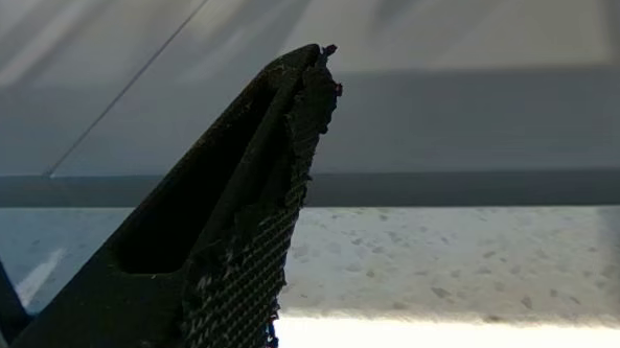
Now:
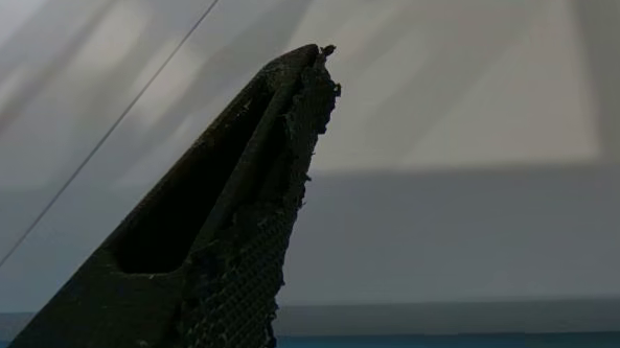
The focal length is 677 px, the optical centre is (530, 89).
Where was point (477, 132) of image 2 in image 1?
[497, 43]
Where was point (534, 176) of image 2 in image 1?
[547, 77]
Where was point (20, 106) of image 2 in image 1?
[87, 22]
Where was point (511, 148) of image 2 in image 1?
[527, 56]
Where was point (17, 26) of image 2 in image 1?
out of view
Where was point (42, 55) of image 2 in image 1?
out of view
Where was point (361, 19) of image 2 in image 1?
out of view
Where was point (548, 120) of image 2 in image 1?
[561, 34]
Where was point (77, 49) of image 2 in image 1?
out of view
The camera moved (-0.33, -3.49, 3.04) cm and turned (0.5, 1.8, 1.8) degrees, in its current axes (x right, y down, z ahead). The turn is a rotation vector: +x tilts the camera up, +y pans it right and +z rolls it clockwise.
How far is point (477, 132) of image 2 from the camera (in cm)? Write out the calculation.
Same point in image 1: (497, 43)
Lens distortion: small
With the camera's turn undone = (497, 43) rotated by (-0.5, -1.8, -1.8) degrees = (474, 50)
Shift in y = 50 - 132 = -82 px
Pixels from centre = 50 - 89 = -39 px
Depth = (focal length × move down - pixels from centre × move ahead) / shift = (677 × (-3.49) - (-39) × 3.04) / (-82) = (-2362.73 - (-118.56)) / (-82) = -2244.17 / (-82) = 27.4 cm
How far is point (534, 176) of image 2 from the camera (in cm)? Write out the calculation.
Same point in image 1: (547, 77)
Lens distortion: small
With the camera's turn undone = (547, 77) rotated by (-0.5, -1.8, -1.8) degrees = (525, 83)
Shift in y = 83 - 176 = -93 px
Pixels from centre = 83 - 89 = -6 px
Depth = (focal length × move down - pixels from centre × move ahead) / shift = (677 × (-3.49) - (-6) × 3.04) / (-93) = (-2362.73 - (-18.24)) / (-93) = -2344.49 / (-93) = 25.2 cm
